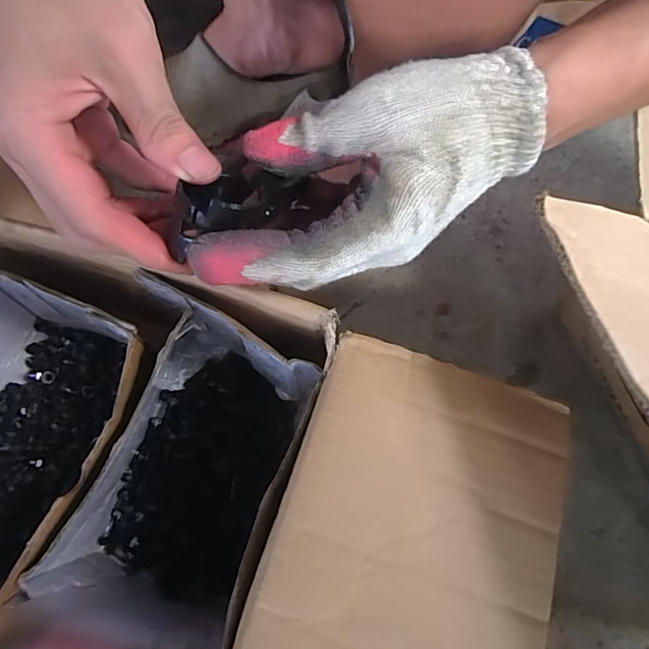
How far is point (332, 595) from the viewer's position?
0.226 metres

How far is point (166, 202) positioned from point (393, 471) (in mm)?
179

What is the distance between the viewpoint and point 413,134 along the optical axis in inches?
7.45

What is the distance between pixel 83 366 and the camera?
367 millimetres

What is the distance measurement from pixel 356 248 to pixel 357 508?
5.30 inches

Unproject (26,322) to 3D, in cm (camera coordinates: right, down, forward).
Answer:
(-25.9, -0.2, 39.4)

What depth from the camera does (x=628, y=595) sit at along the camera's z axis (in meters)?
0.352

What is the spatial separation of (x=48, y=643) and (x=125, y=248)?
29.1 centimetres

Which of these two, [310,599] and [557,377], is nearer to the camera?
[310,599]

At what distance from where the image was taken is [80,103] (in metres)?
0.172

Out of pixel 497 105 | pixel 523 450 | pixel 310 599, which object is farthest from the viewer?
pixel 523 450

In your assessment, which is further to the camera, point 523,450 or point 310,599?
point 523,450

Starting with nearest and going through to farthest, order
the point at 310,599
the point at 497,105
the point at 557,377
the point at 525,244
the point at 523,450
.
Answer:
the point at 497,105
the point at 310,599
the point at 523,450
the point at 557,377
the point at 525,244

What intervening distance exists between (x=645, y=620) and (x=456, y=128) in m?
0.370

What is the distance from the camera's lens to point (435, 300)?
1.450 ft

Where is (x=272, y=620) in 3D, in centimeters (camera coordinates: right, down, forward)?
(-2.4, 13.6, 22.1)

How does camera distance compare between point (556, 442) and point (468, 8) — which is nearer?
point (468, 8)

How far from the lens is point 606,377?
1.177ft

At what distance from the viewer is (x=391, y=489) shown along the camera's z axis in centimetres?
24.3

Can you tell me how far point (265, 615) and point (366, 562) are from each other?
53 mm

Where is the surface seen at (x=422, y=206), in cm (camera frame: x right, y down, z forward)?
(4.1, -4.9, 19.1)

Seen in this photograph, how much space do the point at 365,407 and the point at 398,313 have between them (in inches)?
7.70

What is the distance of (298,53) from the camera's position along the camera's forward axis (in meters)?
0.445
